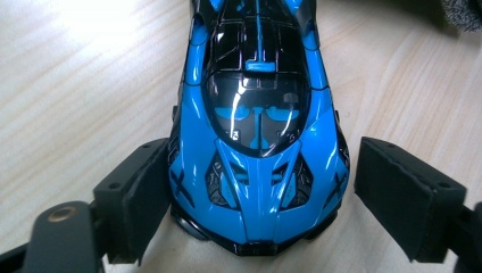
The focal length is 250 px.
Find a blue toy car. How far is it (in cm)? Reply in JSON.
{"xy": [258, 160], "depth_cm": 7.8}
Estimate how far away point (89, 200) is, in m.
0.101
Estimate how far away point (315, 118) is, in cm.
8.6
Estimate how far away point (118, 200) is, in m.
0.060
